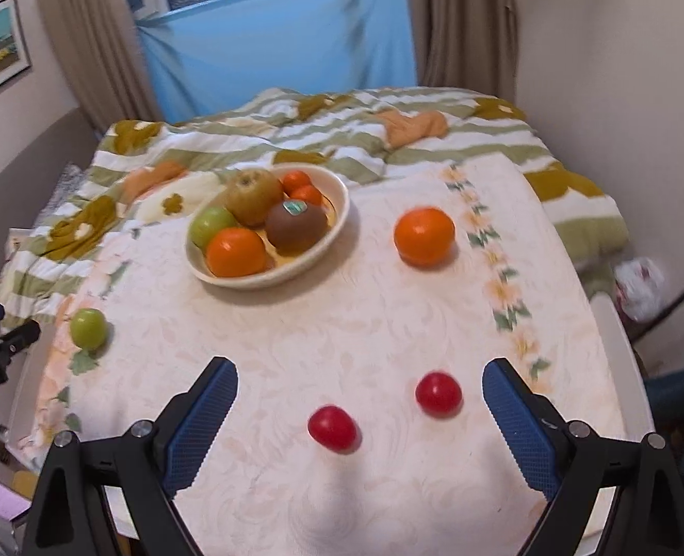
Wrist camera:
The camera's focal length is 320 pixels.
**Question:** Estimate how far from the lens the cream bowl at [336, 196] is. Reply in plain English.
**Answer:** Seen from the camera, the cream bowl at [336, 196] lies at a depth of 14.2in.

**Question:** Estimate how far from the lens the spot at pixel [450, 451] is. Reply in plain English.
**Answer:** Seen from the camera, the spot at pixel [450, 451] lies at a depth of 7.4in.

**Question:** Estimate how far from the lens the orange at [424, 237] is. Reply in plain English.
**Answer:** Seen from the camera, the orange at [424, 237] lies at a depth of 10.9in.

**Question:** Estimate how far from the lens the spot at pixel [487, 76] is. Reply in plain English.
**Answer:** Seen from the camera, the spot at pixel [487, 76] lies at a depth of 44.1in.

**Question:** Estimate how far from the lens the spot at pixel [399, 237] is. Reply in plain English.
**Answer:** Seen from the camera, the spot at pixel [399, 237] lies at a depth of 11.5in.

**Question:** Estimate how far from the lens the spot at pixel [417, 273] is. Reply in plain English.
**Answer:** Seen from the camera, the spot at pixel [417, 273] lies at a depth of 11.6in.

